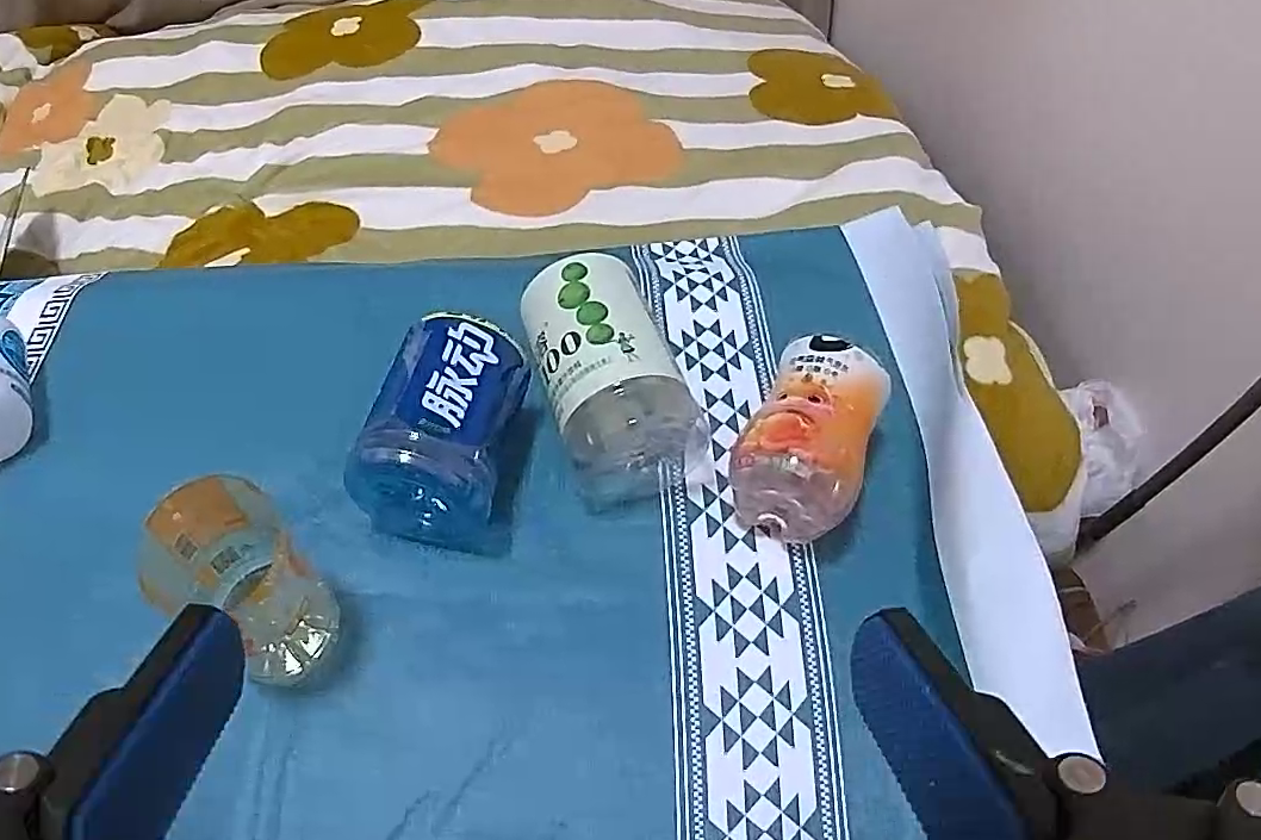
Counting items across the picture from one side, which side, right or left, should you count from for the orange label @ (236,574) to be counted after the small orange cup @ (814,437)?
Right

Which side of the image centre is crowded by the orange label @ (236,574), left or right?
Left

Imagine looking back at the camera from the far side of the scene. Would the small orange cup @ (814,437) be on your right or left compared to the blue cup @ (445,420)?
Left

In pixel coordinates where y counts downward from the top row, which of the orange label @ (236,574) or the blue cup @ (445,420) has the larger y value?
The orange label

